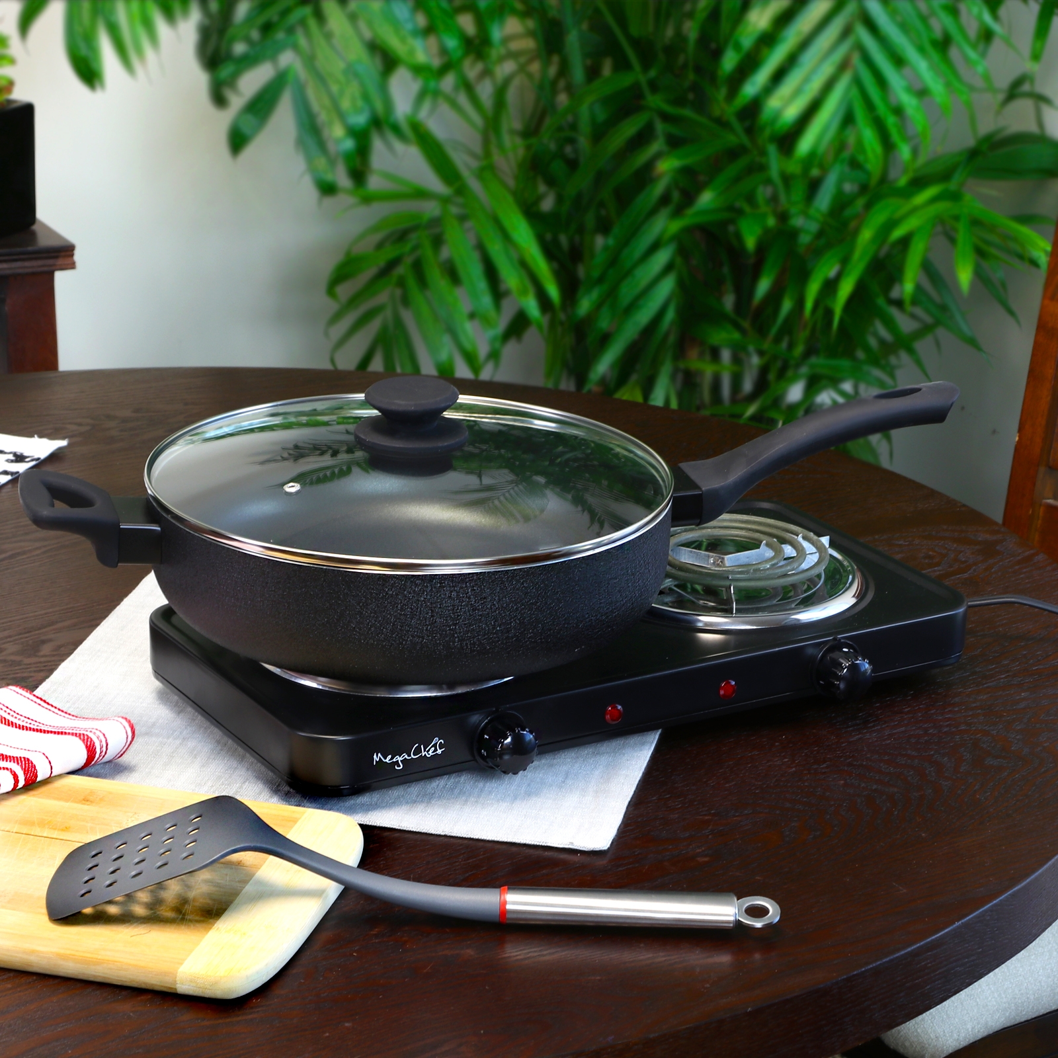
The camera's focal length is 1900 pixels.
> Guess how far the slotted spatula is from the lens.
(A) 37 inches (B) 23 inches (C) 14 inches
A
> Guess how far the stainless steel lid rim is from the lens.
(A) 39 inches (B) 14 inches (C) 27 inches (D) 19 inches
A
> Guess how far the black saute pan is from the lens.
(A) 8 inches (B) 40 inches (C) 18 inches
B
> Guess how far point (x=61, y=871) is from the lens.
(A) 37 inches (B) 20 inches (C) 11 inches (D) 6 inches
A
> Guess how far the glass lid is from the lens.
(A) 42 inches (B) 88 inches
A
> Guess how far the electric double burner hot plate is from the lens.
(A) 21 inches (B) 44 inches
B
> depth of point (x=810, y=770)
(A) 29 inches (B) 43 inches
B
